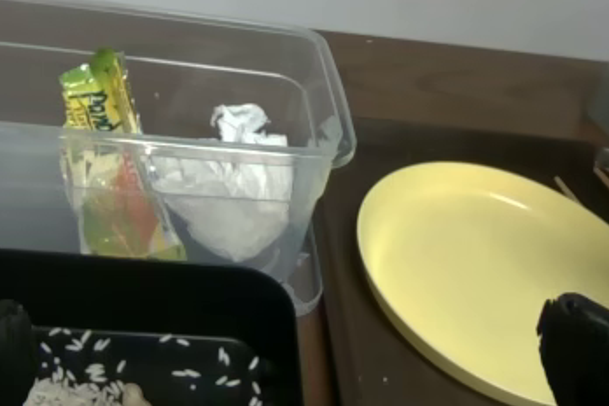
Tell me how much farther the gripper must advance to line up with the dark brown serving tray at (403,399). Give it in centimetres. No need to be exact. 11 centimetres
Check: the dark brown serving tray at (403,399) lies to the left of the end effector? nope
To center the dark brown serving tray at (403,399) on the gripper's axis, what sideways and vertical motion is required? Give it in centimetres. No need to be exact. 6 centimetres to the right, 16 centimetres down
